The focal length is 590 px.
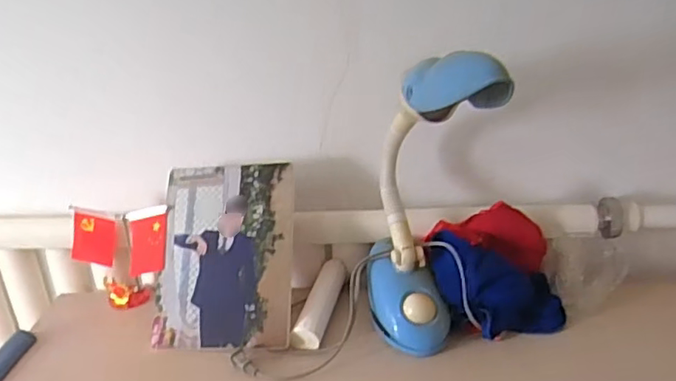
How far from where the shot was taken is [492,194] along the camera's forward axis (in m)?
0.850

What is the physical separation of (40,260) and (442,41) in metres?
0.707

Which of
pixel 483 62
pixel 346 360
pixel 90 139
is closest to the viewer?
pixel 483 62

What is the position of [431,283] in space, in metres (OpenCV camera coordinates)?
(0.120, 0.120, 0.765)

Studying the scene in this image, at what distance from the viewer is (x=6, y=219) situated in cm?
90.9

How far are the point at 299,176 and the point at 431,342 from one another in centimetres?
29.6

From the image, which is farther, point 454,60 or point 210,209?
point 210,209

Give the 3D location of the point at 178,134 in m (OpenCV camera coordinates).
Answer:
(-0.254, -0.090, 0.947)

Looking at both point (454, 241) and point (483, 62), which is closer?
point (483, 62)

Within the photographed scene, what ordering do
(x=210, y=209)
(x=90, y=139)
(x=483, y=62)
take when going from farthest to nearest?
(x=90, y=139)
(x=210, y=209)
(x=483, y=62)

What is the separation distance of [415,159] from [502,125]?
13.1cm

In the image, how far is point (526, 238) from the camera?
2.573 ft

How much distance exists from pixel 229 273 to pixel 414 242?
246 mm

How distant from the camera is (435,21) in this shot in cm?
79.6

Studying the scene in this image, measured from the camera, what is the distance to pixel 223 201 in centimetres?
81.8

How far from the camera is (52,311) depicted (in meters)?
0.884

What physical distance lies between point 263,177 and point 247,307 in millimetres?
179

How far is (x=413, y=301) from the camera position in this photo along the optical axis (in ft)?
2.439

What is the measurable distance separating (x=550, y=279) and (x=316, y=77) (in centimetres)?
43.3

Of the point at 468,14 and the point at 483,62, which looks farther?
the point at 468,14

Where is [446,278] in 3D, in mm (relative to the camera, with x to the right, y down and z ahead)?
(139, 113, 758)

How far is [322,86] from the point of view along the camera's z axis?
85.5 centimetres

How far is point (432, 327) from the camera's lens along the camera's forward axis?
29.21 inches
